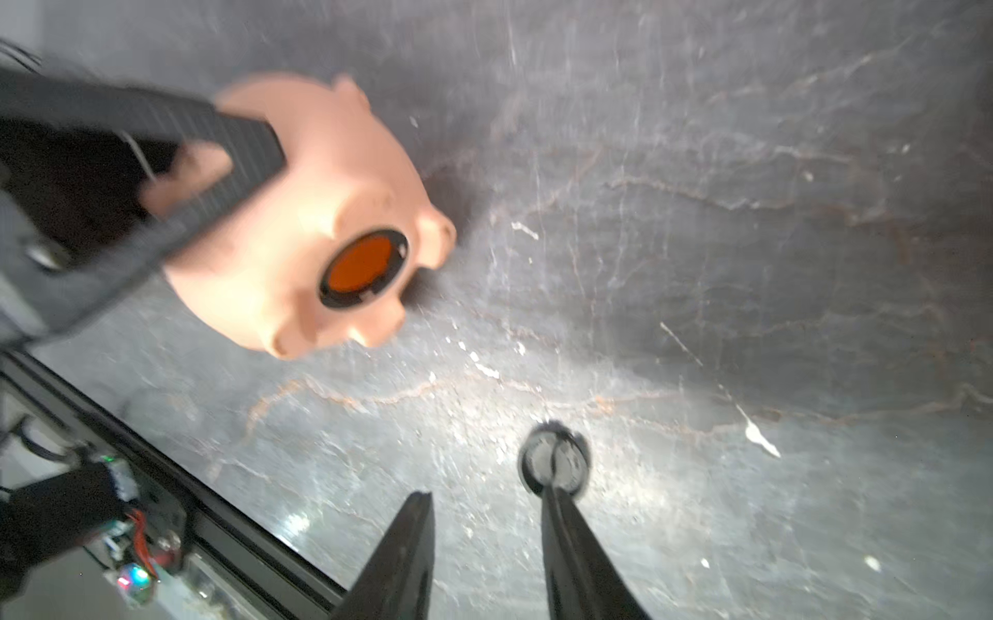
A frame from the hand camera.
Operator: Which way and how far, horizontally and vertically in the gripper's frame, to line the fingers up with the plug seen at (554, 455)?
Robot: 3.0 cm to the right, then 5.6 cm down
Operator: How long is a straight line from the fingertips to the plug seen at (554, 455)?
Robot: about 9.3 cm
